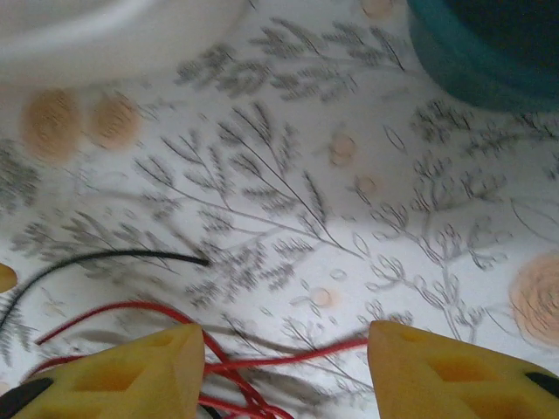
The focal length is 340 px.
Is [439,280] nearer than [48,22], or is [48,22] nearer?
[439,280]

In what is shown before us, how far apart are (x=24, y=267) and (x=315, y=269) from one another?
0.569 ft

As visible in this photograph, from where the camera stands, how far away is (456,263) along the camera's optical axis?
141 millimetres

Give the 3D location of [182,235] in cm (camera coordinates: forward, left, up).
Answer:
(17.2, 5.0, -1.3)

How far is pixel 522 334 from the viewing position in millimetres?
137

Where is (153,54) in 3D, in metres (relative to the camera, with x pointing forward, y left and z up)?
(0.167, 0.064, 0.076)

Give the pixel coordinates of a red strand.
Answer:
(289,359)

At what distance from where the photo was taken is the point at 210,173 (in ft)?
0.543

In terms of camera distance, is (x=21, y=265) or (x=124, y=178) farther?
(x=21, y=265)

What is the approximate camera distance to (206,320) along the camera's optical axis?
6.78 inches

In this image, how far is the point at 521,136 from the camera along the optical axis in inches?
5.20

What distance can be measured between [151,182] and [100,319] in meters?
0.083

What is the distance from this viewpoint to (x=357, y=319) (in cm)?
15.3

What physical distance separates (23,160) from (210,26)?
133mm

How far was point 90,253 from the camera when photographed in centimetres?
18.7

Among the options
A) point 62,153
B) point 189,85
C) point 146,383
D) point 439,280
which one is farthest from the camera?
point 62,153

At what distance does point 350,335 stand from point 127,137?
0.148 metres

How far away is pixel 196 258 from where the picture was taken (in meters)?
0.171
